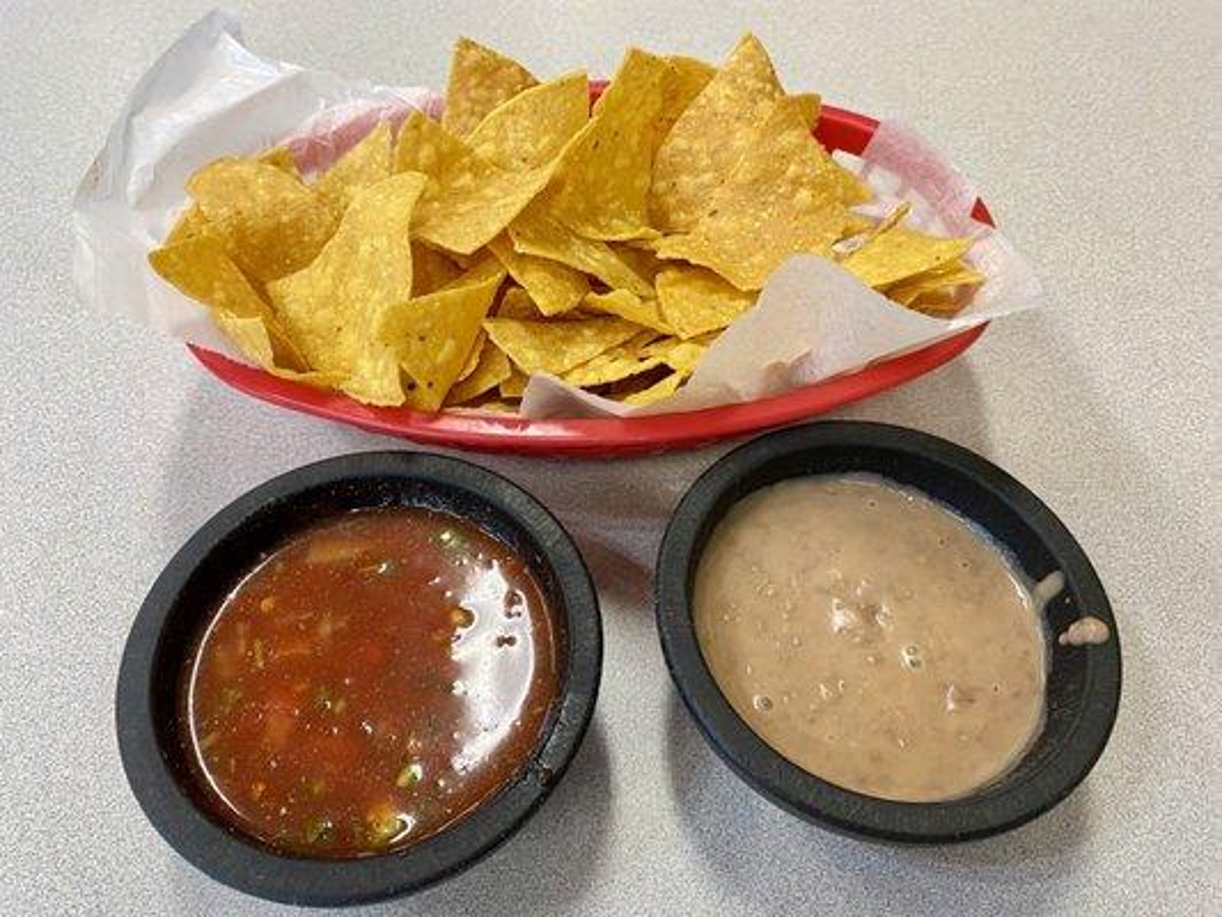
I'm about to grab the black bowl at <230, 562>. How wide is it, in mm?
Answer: 115mm
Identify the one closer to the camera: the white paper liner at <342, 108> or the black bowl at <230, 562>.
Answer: the black bowl
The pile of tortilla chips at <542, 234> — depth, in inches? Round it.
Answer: 18in
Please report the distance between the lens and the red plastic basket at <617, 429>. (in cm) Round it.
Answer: 42cm
